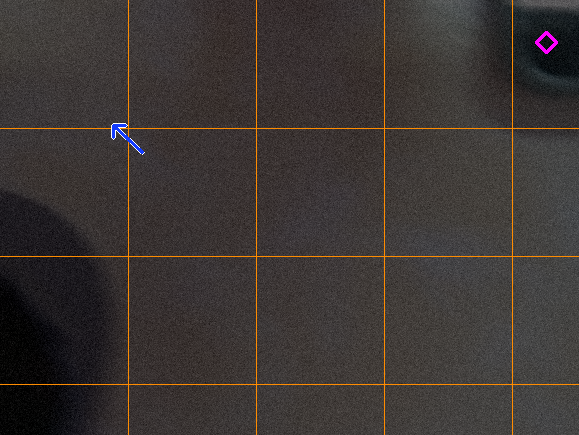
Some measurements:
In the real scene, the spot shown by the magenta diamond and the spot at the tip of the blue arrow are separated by 0.10 m, point to point.
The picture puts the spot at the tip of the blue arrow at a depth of 0.13 m.
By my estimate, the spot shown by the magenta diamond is 0.11 m from the camera.
